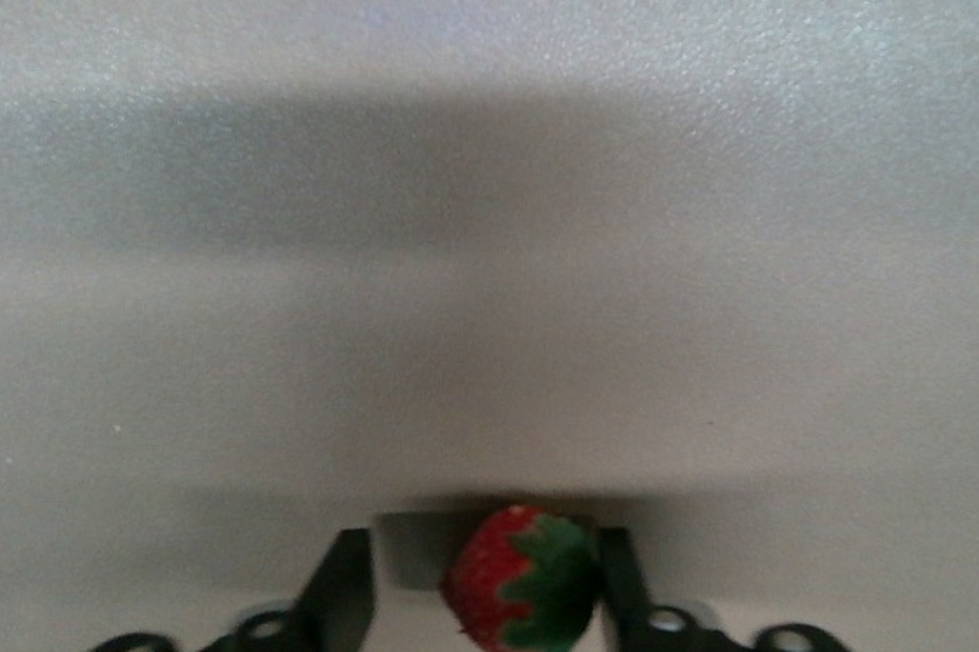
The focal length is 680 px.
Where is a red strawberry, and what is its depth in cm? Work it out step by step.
Position in the image: (515, 583)
Endpoints: (483, 649), (570, 519)
Size in pixels = √((570 - 483)² + (649 - 519)²) = 156 px
True size ≈ 3.1 cm
Depth = focal length · true size / size in pixels = 680 · 3.1 / 156 = 13.5 cm
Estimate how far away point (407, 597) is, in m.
0.161
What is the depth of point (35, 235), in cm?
13.9
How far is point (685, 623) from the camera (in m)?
0.113
